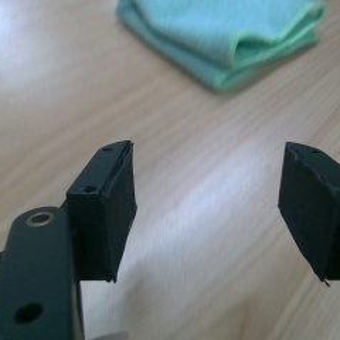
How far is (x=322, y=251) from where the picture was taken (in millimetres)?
70

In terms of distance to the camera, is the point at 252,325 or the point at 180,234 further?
the point at 180,234

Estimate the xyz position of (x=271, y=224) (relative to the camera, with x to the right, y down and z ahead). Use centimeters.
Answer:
(4.9, 2.6, 14.7)

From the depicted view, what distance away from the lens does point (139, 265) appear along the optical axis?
13.4 cm

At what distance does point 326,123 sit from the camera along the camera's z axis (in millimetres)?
186

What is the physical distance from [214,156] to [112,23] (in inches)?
5.67

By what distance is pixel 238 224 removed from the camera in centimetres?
14.6

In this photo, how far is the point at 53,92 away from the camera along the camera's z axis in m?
0.19

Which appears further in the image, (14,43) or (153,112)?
(14,43)

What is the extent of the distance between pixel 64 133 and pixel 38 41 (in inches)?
3.63

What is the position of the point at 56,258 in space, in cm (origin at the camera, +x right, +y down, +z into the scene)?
(-2.0, 1.6, 5.5)

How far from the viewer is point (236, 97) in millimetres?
197

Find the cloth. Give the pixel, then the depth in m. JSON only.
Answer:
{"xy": [220, 36], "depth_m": 0.185}

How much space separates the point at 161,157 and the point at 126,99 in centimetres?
4.9

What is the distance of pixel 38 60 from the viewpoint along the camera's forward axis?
0.21 meters

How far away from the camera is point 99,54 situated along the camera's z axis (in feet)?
0.71

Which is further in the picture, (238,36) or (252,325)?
(238,36)

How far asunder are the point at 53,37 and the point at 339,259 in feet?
0.76
